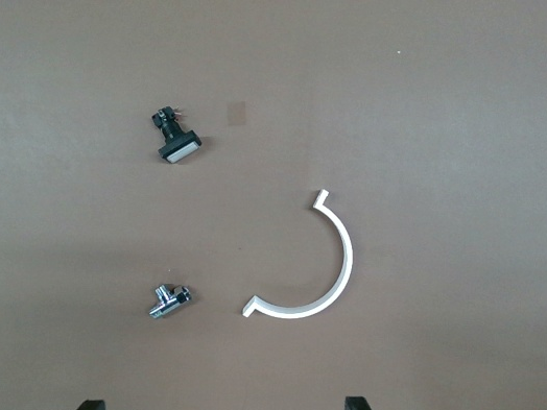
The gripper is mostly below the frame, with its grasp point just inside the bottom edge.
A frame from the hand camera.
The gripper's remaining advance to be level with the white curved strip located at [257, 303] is 37 cm.
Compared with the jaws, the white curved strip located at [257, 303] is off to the right.
